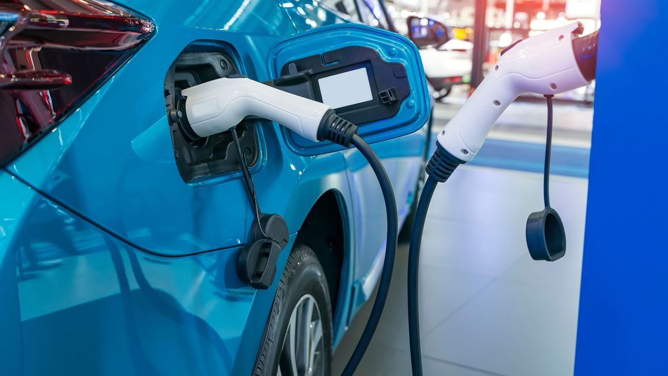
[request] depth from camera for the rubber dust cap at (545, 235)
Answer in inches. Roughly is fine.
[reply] 47
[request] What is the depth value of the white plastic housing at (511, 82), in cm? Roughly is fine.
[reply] 115
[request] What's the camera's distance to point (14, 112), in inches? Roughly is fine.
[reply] 39
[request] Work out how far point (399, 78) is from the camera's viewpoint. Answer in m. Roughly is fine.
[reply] 1.26
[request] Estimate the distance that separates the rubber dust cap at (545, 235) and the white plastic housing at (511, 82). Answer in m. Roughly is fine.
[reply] 0.19
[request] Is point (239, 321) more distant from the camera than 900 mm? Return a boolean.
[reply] true
